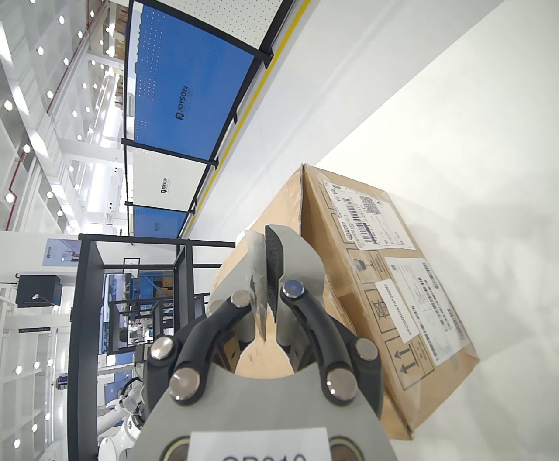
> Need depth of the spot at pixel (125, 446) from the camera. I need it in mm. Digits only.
349
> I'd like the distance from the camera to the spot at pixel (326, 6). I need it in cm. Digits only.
129.3
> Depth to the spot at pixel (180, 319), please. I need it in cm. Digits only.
97.5
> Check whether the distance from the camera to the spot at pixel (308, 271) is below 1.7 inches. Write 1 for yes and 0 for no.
0
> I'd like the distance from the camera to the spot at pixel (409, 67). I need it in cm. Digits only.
84.9
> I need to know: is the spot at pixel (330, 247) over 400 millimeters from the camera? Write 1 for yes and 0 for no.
0
